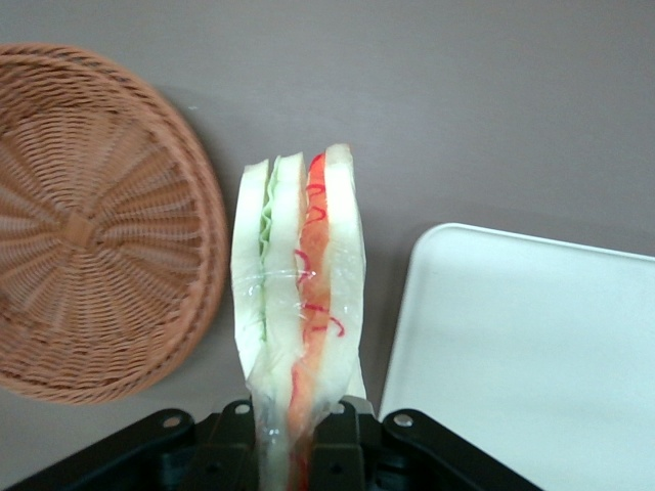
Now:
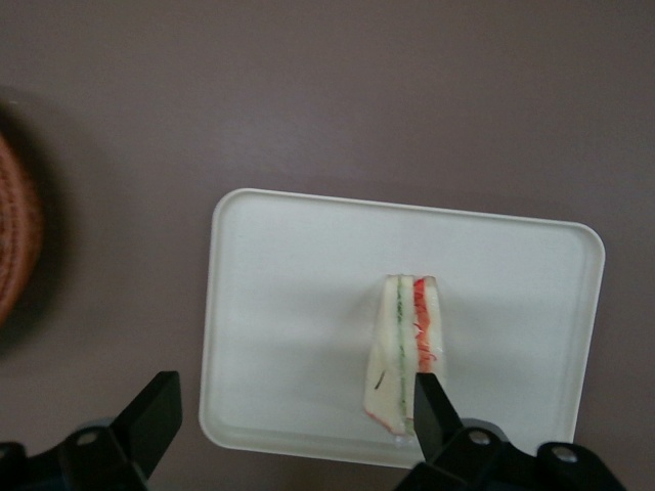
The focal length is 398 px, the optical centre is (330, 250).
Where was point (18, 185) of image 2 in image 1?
[221, 211]
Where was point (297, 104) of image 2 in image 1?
[517, 130]
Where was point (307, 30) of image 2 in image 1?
[541, 43]
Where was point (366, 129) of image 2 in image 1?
[594, 163]
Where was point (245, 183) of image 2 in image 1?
[445, 215]
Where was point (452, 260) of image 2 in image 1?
out of view
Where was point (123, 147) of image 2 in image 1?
hidden
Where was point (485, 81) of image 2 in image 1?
out of view
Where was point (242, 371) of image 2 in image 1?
hidden
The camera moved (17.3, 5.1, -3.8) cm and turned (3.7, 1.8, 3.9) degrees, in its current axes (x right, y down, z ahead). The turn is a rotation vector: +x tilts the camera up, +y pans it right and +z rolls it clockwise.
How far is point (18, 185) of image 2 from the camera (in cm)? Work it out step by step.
Match in image 1: (221, 211)
Lens distortion: small
Corrected for the turn = (221, 211) rotated by (-3.7, -1.8, -3.9) degrees = (206, 245)
Disparity in x = 206 − 18 = 188 px
Pixels from centre = 206 − 330 = -124 px
Depth = (focal length × move right − pixels from centre × move ahead) ÷ disparity = (398 × 17.3 − (-124) × (-3.8)) ÷ 188 = (6885.4 − 471.2) ÷ 188 = 6414.2 ÷ 188 = 34.1 cm
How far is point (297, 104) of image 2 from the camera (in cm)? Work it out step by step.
Match in image 1: (517, 130)
Lens distortion: small
Corrected for the turn = (517, 130) rotated by (-3.7, -1.8, -3.9) degrees = (491, 147)
Disparity in x = 491 − 297 = 194 px
Pixels from centre = 491 − 330 = 161 px
Depth = (focal length × move right − pixels from centre × move ahead) ÷ disparity = (398 × 17.3 − 161 × (-3.8)) ÷ 194 = (6885.4 − (-611.8)) ÷ 194 = 7497.2 ÷ 194 = 38.6 cm
